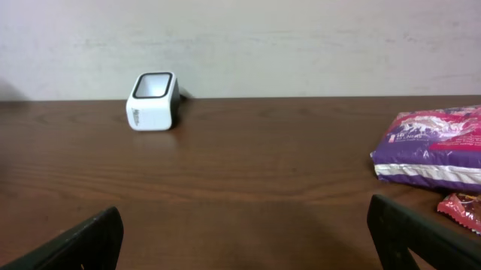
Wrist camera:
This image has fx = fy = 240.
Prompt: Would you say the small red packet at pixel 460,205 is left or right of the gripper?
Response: Right

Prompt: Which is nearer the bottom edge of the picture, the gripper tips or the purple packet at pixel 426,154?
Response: The gripper tips

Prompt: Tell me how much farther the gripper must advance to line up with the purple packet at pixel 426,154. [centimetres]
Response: Approx. 17.9 cm

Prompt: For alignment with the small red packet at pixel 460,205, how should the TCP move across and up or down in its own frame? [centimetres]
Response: Right: 25.3 cm, down: 11.9 cm

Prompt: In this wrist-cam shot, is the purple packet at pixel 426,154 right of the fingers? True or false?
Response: True

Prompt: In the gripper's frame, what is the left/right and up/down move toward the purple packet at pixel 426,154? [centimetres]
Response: Right: 22.1 cm, down: 7.0 cm

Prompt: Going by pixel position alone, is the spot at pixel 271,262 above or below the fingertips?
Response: Below

